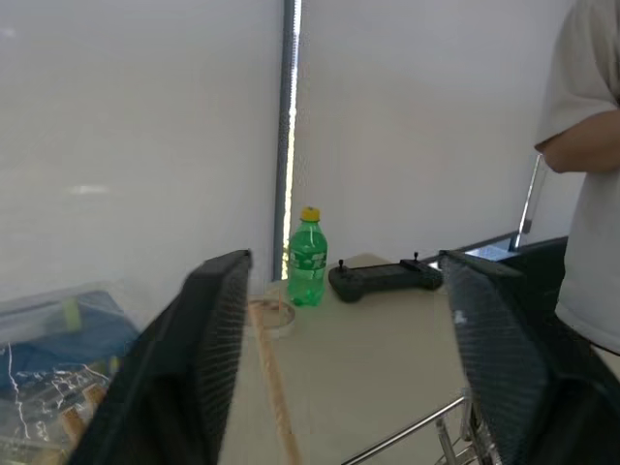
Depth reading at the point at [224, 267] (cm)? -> 8.4 cm
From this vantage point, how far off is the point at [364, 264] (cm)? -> 80.2 cm
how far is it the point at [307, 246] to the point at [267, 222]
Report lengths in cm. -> 36.4 cm
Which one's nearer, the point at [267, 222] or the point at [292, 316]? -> the point at [292, 316]
